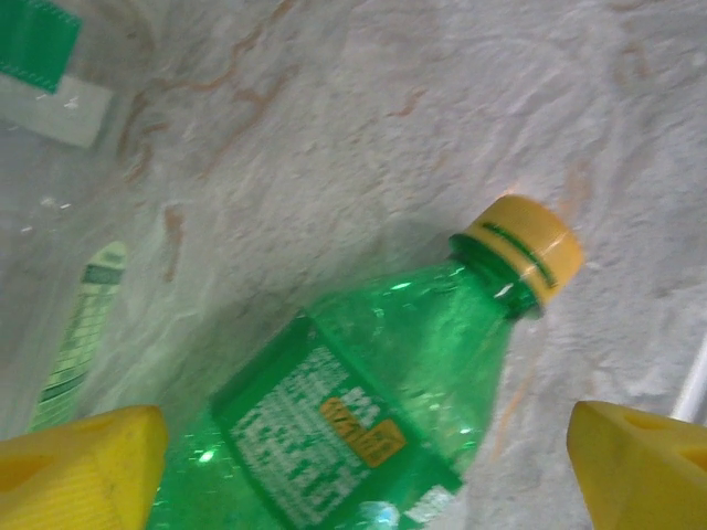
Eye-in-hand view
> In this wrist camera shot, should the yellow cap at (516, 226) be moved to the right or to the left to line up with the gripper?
left
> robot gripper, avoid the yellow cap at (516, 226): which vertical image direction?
down
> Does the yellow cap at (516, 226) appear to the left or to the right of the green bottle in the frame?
right
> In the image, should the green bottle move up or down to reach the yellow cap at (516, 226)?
up
